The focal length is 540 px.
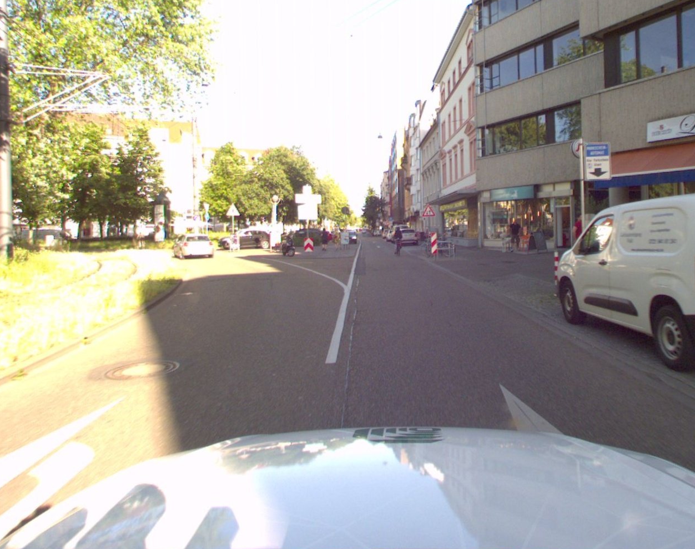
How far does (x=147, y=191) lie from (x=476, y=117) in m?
36.4

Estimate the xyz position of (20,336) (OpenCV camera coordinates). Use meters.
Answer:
(-3.90, 0.71, 6.95)

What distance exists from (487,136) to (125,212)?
44.1m

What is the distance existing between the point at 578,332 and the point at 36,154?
30132mm

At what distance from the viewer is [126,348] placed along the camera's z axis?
7.54 metres

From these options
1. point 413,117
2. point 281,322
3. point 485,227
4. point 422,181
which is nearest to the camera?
point 281,322

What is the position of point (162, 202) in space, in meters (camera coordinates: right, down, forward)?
(-17.25, -6.84, 52.27)

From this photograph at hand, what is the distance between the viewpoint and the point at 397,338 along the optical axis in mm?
7440

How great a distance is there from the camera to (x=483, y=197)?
32803 mm

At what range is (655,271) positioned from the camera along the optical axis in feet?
18.5

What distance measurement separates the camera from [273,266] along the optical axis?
2210 cm

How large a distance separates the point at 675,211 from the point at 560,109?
1001 inches

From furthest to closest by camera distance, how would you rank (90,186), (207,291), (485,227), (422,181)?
(422,181) → (90,186) → (485,227) → (207,291)

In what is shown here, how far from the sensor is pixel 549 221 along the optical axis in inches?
1110

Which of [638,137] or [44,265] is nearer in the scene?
[638,137]

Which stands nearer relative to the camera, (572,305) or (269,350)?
(269,350)

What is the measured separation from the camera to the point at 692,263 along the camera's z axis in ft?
16.5

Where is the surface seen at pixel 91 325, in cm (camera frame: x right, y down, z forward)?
(-396, 74, 892)

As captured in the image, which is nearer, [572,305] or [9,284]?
[572,305]

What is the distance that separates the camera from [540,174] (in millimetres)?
27872

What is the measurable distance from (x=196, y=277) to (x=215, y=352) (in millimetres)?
11904

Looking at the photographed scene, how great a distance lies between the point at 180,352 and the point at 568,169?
2409 cm

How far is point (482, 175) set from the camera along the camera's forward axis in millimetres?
32300
